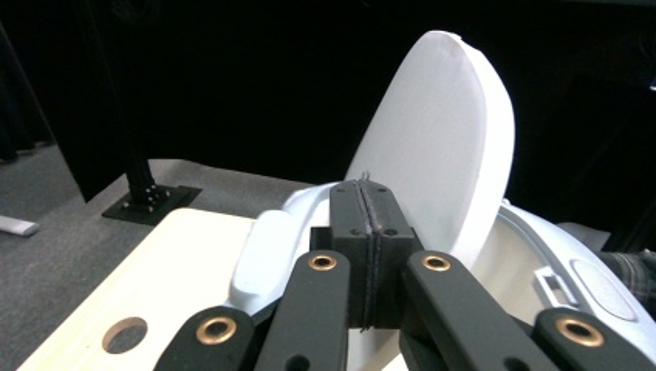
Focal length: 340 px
more distant: the point at 274,39 or the point at 211,144: the point at 211,144
estimated depth of the point at 84,65: 1.22 meters
the point at 271,17 vs the point at 10,231 nearer: the point at 271,17
